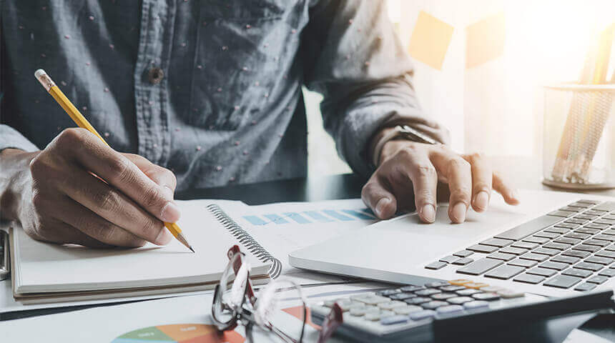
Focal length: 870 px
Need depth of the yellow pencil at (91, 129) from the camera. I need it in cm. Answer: 62.3 centimetres
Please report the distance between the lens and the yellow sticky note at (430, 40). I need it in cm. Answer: 137.6 centimetres
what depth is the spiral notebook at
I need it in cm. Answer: 55.9 centimetres
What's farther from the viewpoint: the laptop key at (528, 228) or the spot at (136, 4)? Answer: the spot at (136, 4)
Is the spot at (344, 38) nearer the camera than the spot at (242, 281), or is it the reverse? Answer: the spot at (242, 281)
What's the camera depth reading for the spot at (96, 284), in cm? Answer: 52.3 centimetres
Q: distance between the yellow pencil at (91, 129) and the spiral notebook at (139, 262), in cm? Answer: 11.8 centimetres
